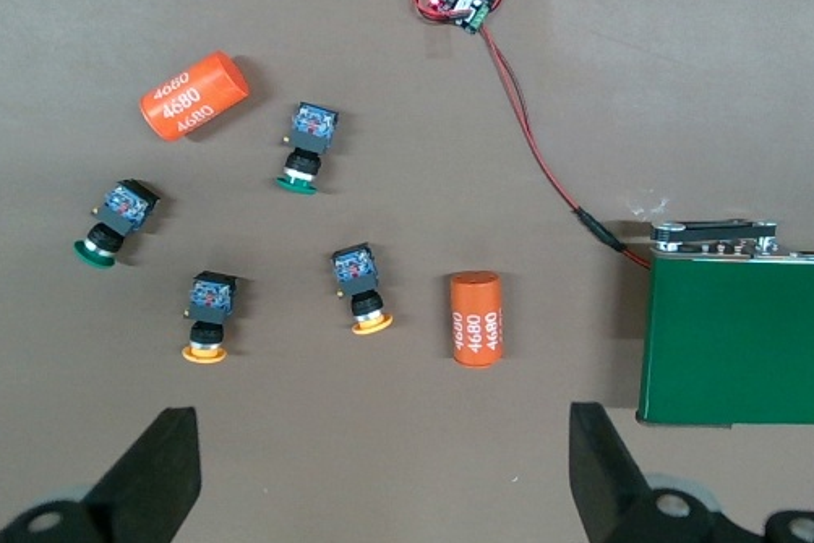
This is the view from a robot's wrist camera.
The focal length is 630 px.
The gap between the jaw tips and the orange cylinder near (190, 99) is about 43 centimetres.
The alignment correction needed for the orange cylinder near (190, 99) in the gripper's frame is 19 centimetres left and 10 centimetres up.
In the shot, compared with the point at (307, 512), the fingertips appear higher.
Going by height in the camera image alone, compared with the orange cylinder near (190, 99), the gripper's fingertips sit lower.
